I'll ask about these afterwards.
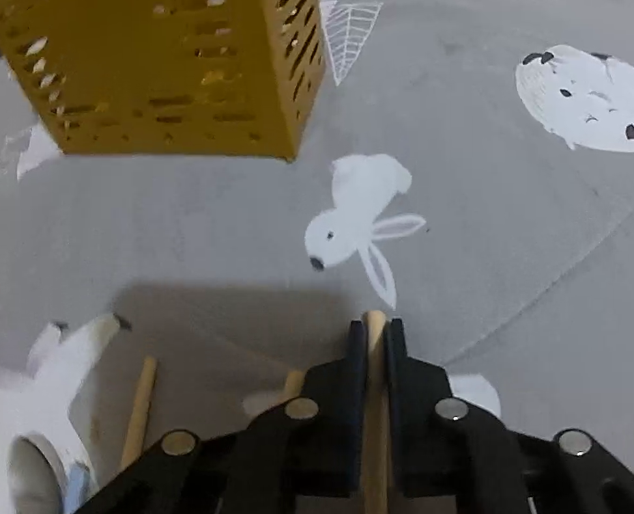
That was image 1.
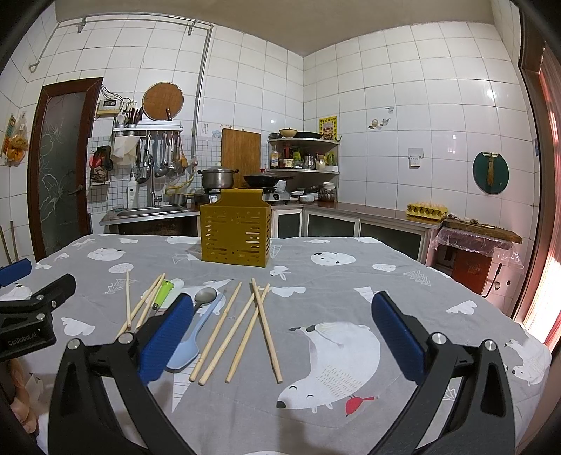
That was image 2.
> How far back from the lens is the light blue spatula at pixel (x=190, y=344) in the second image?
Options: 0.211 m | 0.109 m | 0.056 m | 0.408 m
0.211 m
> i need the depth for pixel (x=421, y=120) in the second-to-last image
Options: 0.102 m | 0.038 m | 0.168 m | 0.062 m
0.168 m
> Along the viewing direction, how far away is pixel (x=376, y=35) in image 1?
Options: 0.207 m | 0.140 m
0.207 m
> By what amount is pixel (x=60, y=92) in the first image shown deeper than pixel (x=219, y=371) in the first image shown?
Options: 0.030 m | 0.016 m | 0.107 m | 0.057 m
0.030 m
